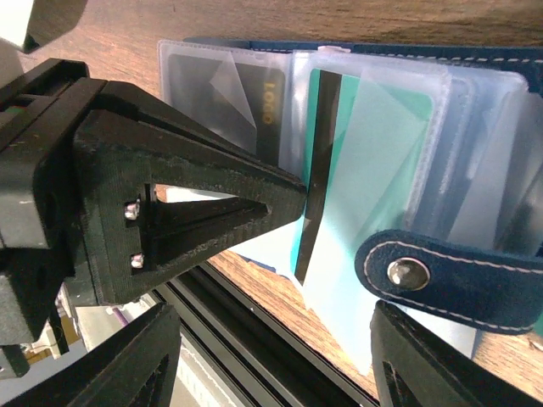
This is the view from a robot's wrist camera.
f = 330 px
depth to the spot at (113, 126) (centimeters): 9.2
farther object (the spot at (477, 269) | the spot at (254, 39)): spot at (254, 39)
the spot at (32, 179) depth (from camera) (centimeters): 6.7
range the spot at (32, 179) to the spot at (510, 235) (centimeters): 11.3
